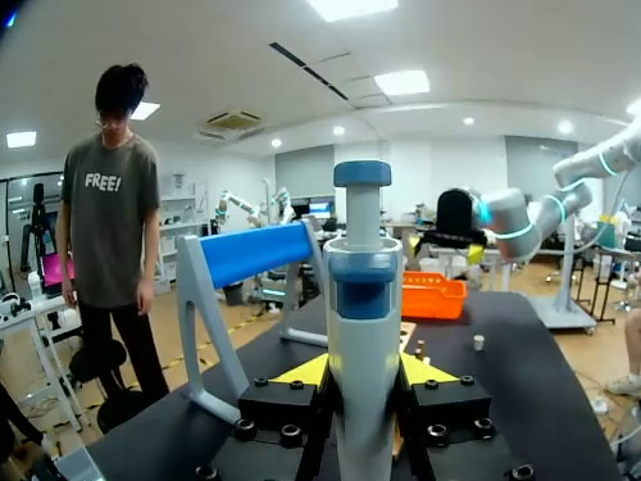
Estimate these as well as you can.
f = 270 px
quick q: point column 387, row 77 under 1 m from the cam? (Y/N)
N.

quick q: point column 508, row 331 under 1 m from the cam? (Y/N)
Y.

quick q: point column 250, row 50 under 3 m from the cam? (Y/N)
Y.

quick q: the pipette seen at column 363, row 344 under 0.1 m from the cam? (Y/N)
Y.

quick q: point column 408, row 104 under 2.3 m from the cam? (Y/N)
N.

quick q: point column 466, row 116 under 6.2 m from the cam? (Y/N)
Y.

